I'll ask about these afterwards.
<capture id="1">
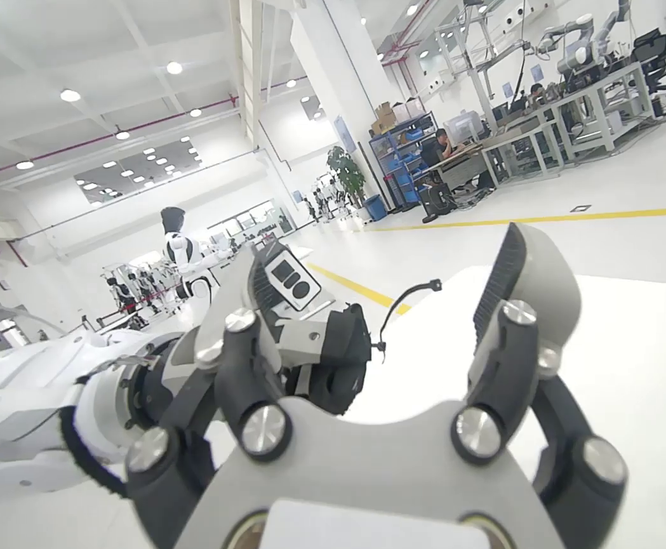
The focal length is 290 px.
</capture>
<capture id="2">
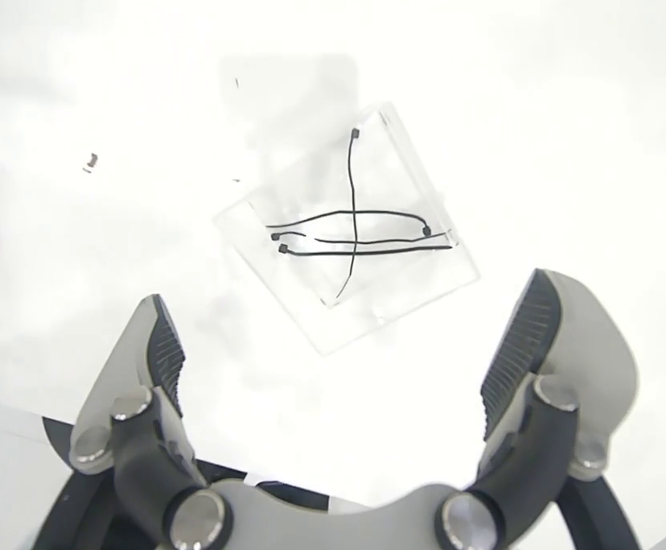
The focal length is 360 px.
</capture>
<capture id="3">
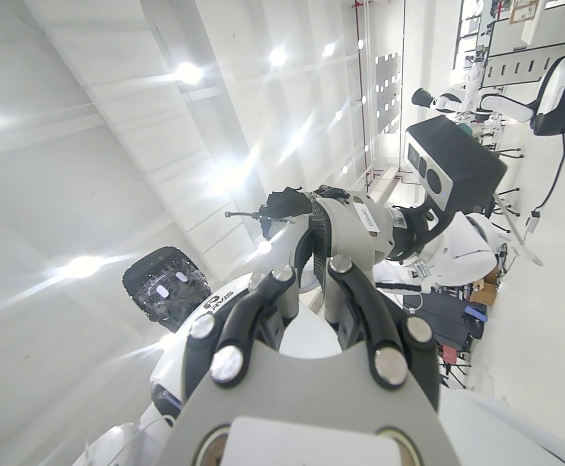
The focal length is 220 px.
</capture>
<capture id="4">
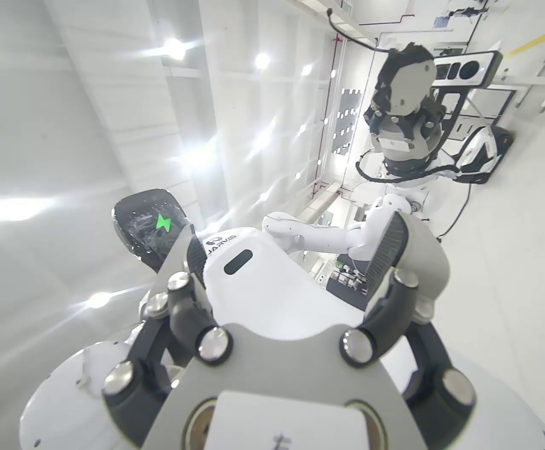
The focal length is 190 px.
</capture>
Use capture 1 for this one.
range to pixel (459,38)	3.39 m
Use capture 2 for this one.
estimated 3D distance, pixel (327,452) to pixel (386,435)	0.05 m
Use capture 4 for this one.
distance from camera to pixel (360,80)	6.84 m
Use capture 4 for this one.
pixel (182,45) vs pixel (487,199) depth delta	1.73 m
